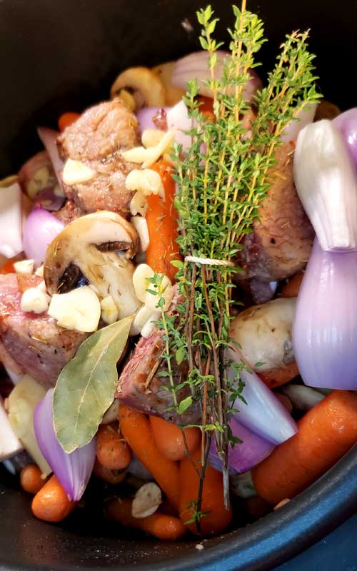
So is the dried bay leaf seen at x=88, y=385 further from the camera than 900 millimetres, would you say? No.
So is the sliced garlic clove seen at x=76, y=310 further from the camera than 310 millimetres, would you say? Yes.
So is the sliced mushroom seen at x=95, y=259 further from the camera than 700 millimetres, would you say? No.
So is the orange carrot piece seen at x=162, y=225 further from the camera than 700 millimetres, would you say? No.
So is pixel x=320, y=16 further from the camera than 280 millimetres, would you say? Yes.
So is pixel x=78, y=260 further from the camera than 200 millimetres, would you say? Yes.
